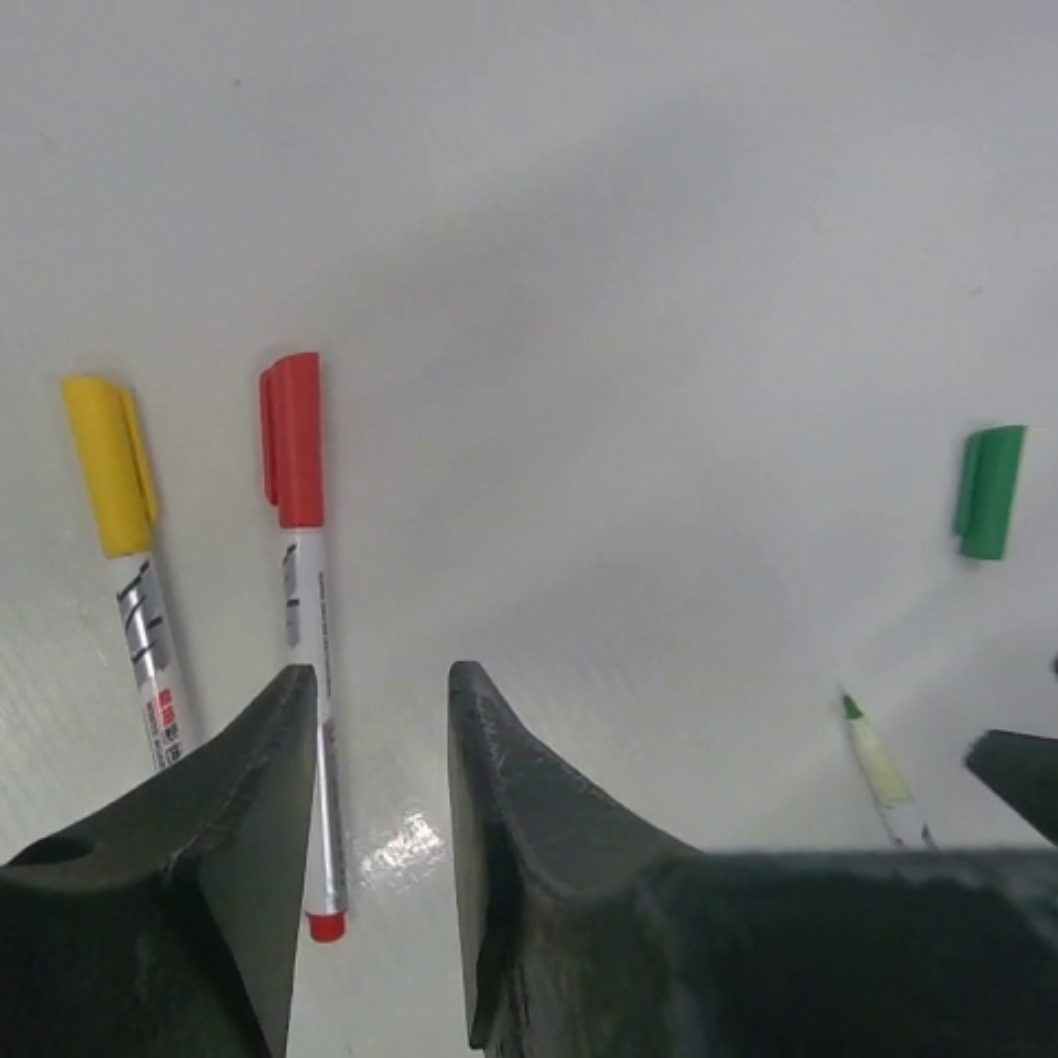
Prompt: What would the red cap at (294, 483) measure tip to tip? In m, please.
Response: It measures roughly 0.040 m.

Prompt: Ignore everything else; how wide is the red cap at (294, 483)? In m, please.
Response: The red cap at (294, 483): about 0.014 m.

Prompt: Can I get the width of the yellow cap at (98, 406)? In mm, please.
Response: I'd put it at 14 mm.

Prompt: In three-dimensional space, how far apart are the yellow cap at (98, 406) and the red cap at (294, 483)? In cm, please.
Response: Around 4.7 cm, point to point.

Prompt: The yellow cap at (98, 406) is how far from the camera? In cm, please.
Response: The depth is 19.2 cm.

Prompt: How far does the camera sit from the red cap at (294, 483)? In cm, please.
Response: About 20.3 cm.

